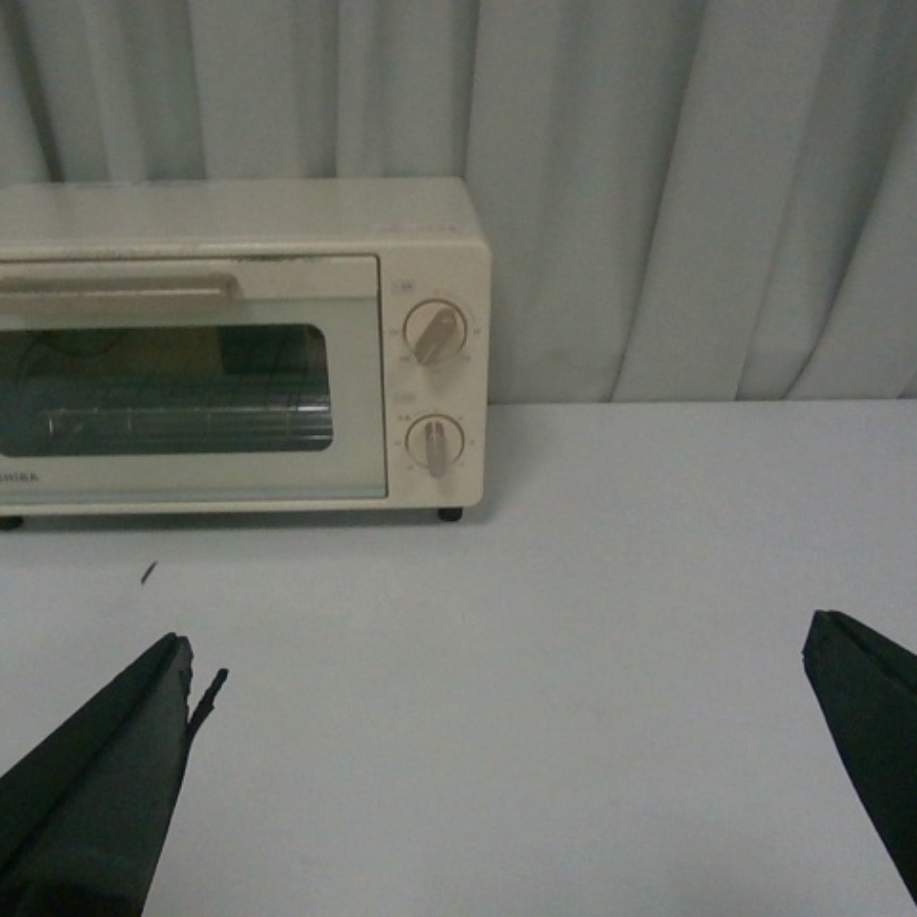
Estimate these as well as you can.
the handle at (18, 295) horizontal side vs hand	Left.
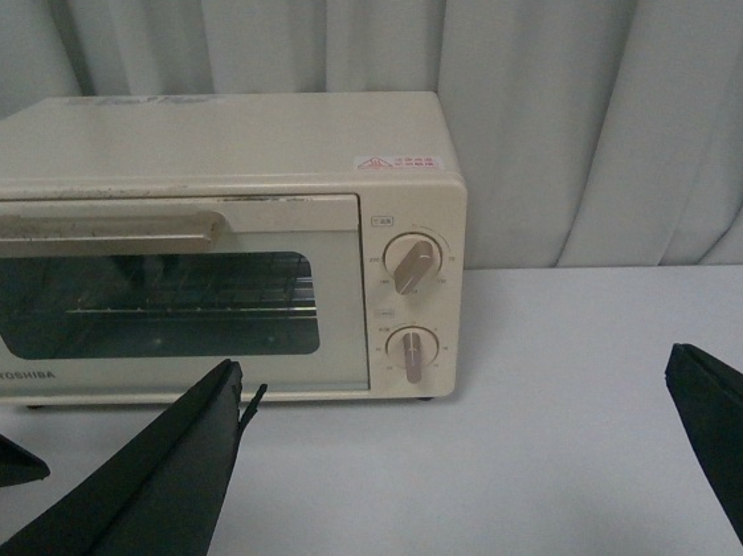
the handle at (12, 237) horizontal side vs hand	Left.
